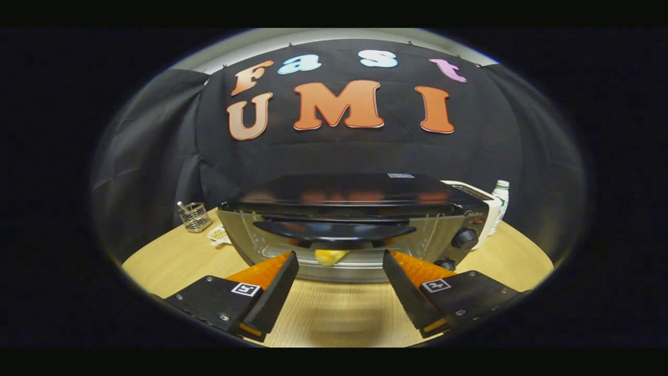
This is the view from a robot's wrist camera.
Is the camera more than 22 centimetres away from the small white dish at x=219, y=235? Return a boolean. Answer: True
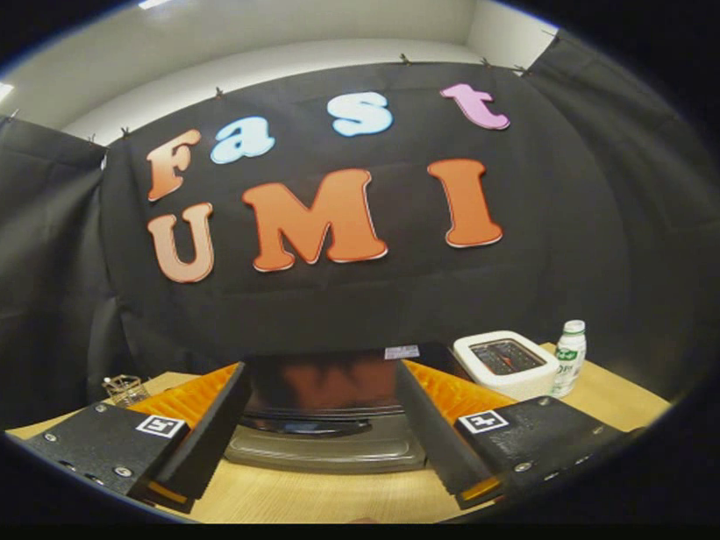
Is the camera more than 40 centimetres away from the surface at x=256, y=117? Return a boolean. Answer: True
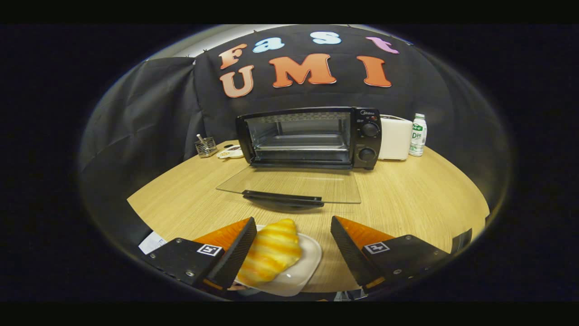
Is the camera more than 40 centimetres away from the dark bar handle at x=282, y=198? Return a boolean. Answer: False
